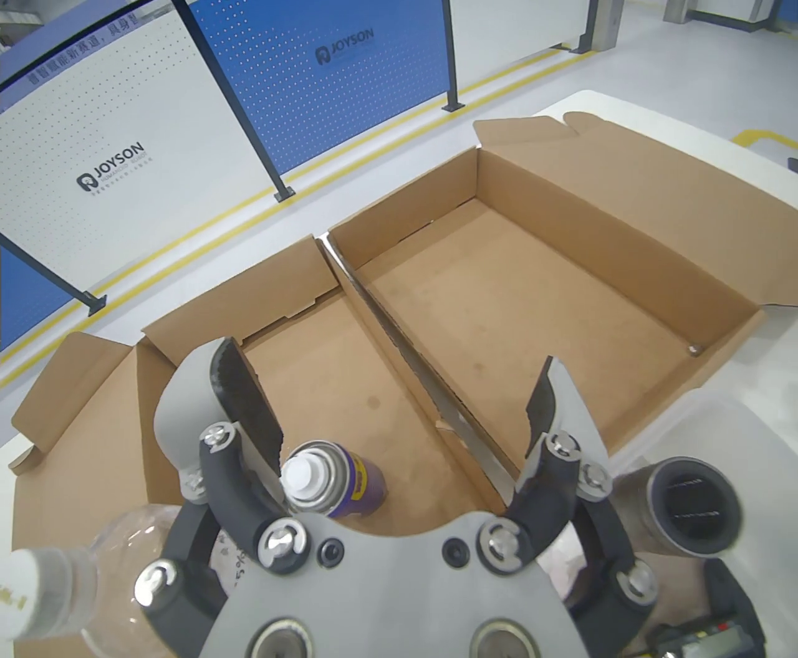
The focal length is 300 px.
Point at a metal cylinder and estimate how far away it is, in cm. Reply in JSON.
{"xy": [677, 506], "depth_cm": 15.9}
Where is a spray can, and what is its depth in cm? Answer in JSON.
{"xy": [322, 478], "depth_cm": 16.1}
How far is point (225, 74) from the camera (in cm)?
150.0
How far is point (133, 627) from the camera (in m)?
0.11
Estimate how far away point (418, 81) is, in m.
2.02
